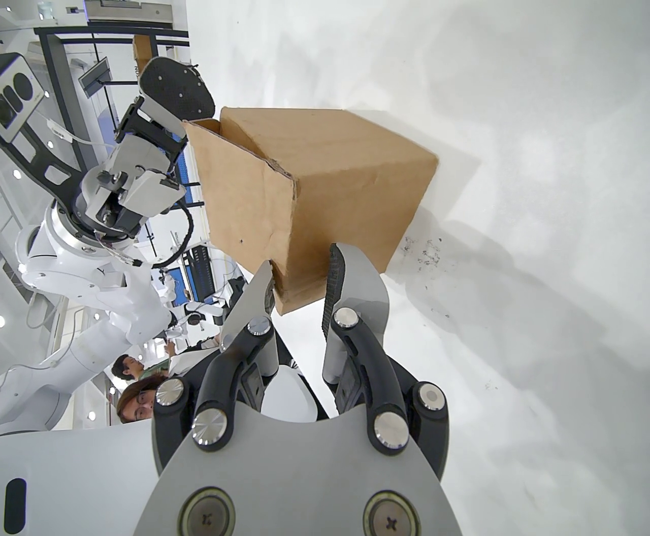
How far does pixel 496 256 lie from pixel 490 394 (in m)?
0.07

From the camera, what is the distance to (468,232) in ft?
0.36

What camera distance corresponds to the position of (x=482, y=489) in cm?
13.3

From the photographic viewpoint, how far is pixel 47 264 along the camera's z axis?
225mm

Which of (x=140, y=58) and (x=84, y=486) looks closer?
(x=84, y=486)

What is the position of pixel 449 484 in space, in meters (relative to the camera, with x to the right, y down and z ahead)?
(0.095, 0.161, 0.157)

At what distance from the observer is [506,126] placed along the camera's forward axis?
8.6 centimetres

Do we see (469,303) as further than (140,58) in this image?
No

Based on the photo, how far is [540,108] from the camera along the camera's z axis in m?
0.08

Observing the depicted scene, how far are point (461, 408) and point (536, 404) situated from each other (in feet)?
0.15

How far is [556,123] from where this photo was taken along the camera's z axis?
73mm

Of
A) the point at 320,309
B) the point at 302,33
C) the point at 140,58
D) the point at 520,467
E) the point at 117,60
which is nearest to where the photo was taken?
the point at 520,467

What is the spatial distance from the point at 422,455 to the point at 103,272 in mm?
340

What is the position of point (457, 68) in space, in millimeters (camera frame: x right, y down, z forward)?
(59, -78, 95)

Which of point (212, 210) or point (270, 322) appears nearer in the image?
point (270, 322)

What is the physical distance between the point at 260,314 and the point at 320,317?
0.612 feet

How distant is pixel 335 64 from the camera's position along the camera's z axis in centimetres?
15.4

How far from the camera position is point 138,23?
267.6cm

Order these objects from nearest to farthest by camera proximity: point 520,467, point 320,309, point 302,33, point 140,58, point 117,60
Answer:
1. point 520,467
2. point 302,33
3. point 320,309
4. point 140,58
5. point 117,60

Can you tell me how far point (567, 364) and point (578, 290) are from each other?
31mm

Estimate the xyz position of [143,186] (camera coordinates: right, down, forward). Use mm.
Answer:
(-97, -40, 135)

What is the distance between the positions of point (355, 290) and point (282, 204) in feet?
0.14

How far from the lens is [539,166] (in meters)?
0.08
